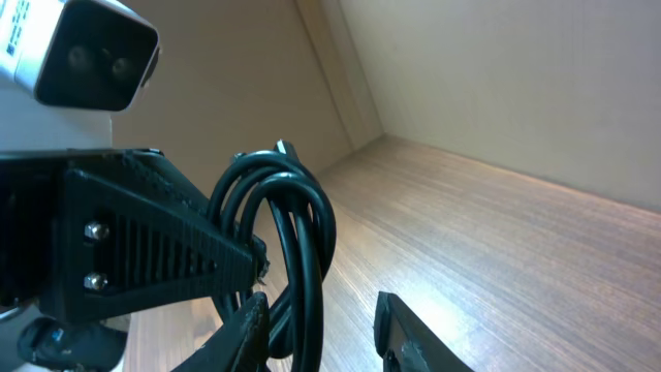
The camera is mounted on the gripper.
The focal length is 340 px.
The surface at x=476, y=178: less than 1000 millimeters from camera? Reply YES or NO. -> YES
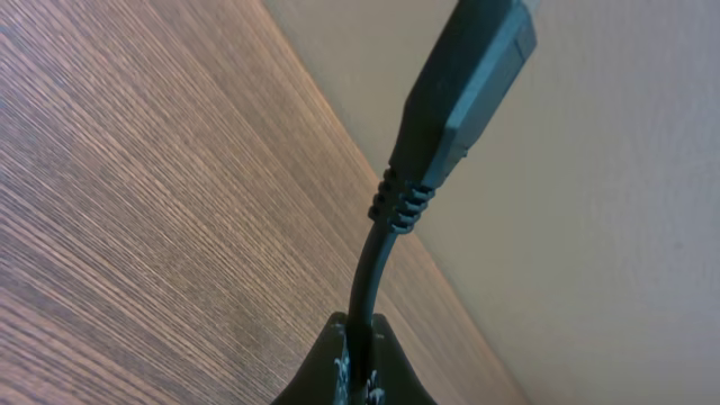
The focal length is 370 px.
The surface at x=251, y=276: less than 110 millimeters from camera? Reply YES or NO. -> NO
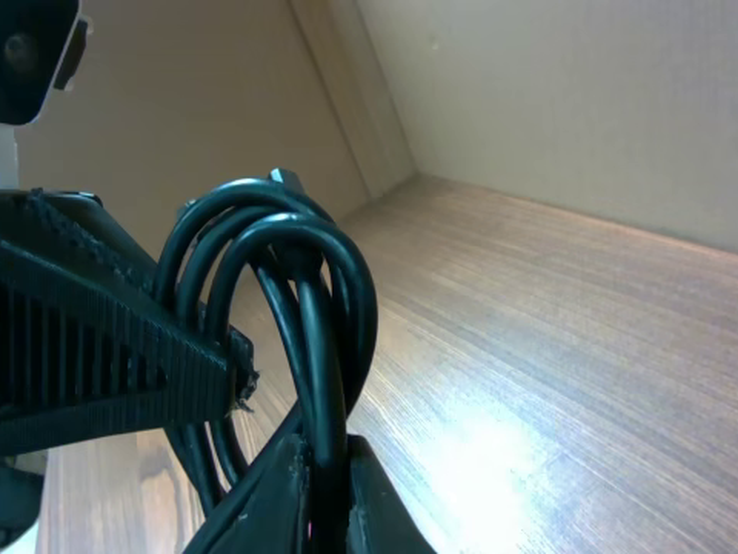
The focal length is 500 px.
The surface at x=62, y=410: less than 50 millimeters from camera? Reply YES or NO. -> NO
